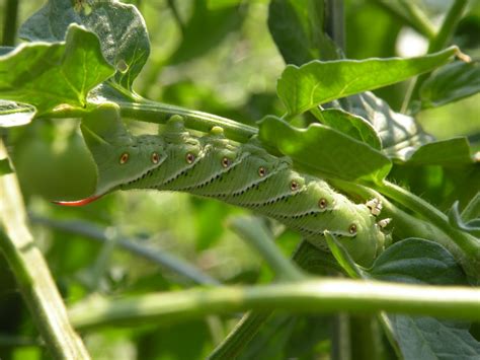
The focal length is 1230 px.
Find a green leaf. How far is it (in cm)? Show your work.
Pixel: (347, 77)
Edge pixels: (278, 91), (457, 51)
Size in pixels = √((457 - 278)² + (91 - 51)²) = 183 px
Real size ≈ 4.2 cm
Depth = focal length · real size / size in pixels = 1230 · 4.2 / 183 = 28.2 cm
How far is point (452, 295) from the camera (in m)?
0.208
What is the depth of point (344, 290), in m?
0.204
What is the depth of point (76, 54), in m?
0.272
